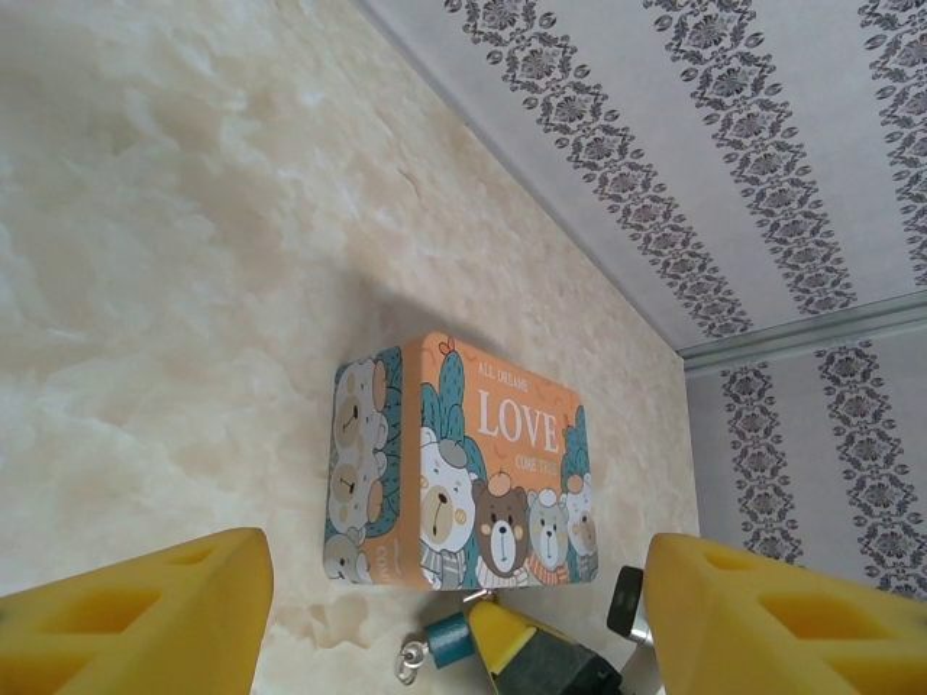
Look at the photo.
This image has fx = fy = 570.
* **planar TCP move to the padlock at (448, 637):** 1 cm left; 22 cm down.
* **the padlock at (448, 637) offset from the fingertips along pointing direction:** 16 cm.
